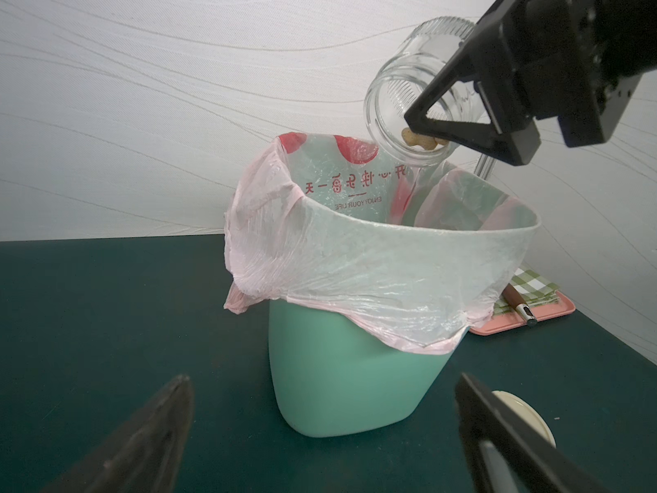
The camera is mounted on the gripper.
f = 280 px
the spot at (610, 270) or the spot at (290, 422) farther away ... the spot at (610, 270)
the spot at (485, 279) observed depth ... 20 centimeters
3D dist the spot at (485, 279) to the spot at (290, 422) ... 24 centimeters
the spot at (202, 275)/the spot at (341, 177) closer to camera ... the spot at (341, 177)
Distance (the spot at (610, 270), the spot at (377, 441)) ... 62 centimeters
